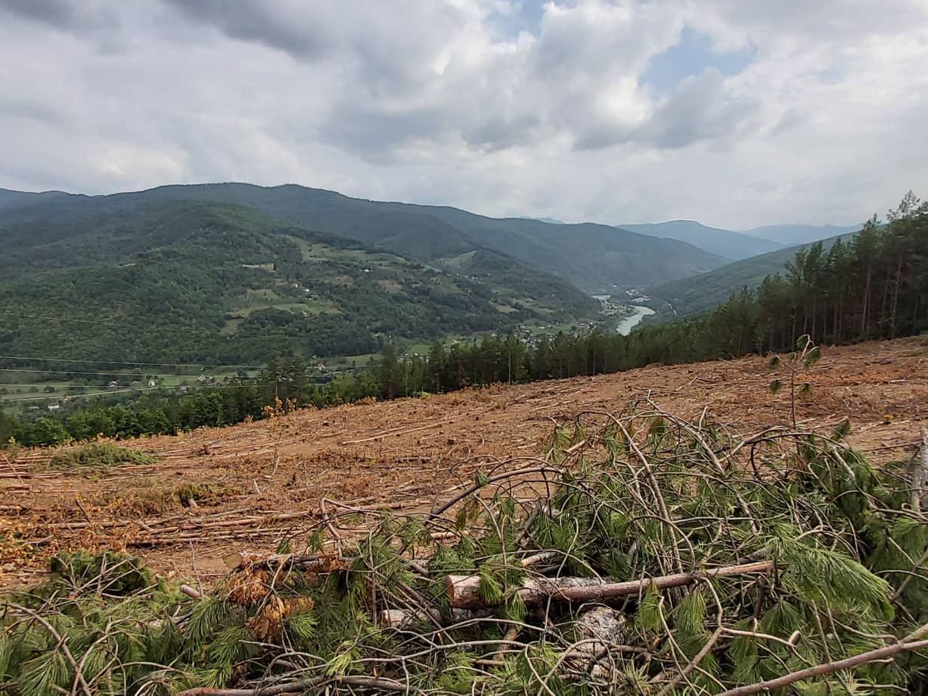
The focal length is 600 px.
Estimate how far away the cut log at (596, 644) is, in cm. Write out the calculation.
Opposite edges: (607, 606), (586, 674)
Physical size ≈ 24.5 cm
Size in pixels = sqrt((607 - 586)^2 + (674 - 606)^2) = 71 px
Depth = focal length * physical size / size in pixels = 600 * 24.5 / 71 = 207.0 cm
